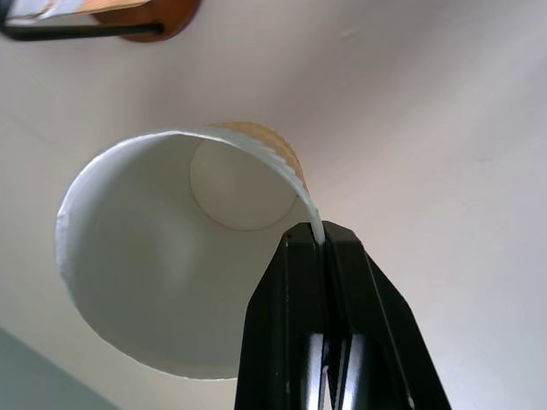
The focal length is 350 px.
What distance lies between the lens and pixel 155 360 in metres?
0.094

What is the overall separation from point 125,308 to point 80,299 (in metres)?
0.014

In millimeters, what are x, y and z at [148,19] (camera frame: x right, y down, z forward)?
(-82, -122, 225)

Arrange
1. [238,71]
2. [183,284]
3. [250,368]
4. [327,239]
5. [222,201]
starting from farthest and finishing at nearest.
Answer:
[238,71] > [222,201] > [183,284] > [327,239] > [250,368]

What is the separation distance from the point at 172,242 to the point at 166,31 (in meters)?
0.163

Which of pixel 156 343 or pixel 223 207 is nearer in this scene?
pixel 156 343

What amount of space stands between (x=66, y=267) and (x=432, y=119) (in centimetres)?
21.6

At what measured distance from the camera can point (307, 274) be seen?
0.226 ft

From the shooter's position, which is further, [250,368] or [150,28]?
[150,28]

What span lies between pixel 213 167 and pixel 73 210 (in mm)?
80

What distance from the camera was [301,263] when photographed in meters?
0.072

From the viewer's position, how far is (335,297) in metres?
0.066

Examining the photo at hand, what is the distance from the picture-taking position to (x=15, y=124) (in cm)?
32.7

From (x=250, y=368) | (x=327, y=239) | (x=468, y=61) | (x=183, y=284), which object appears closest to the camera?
(x=250, y=368)

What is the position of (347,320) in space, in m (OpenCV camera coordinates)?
(0.013, 0.020, 0.060)

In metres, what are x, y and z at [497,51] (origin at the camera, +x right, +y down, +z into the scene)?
(0.127, -0.087, 0.191)

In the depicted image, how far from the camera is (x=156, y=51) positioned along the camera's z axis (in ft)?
0.811

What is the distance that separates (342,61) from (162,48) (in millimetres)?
128

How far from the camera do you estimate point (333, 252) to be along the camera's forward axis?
7.3cm

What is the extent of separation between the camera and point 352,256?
0.072 metres

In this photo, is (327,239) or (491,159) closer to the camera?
(327,239)

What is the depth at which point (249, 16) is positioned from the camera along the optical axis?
8.69 inches
